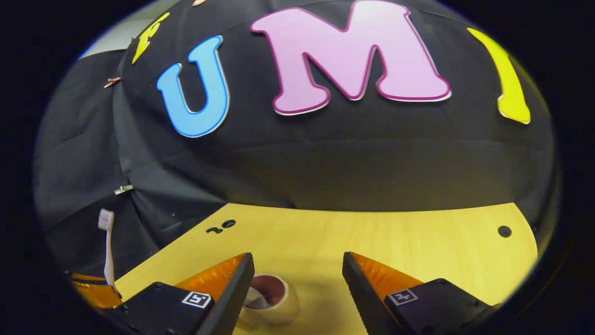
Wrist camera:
From where this photo was taken, how far away is the spot at pixel (307, 153)?
Options: 0.90 m | 0.19 m | 0.42 m
Answer: 0.42 m
What's the distance between the spot at pixel (417, 175) and the spot at pixel (198, 181)?
Options: 0.74 m | 0.34 m
Answer: 0.74 m
farther from camera: the spot at pixel (373, 245) than the spot at pixel (259, 135)?
Options: Yes | No
Answer: No
distance from camera to the spot at pixel (365, 229)?
Options: 0.28 m | 0.90 m | 0.42 m | 0.61 m
Answer: 0.42 m
For this image, is the spot at pixel (417, 175) less than 0.8 m away from the camera?
Options: Yes | No
Answer: Yes
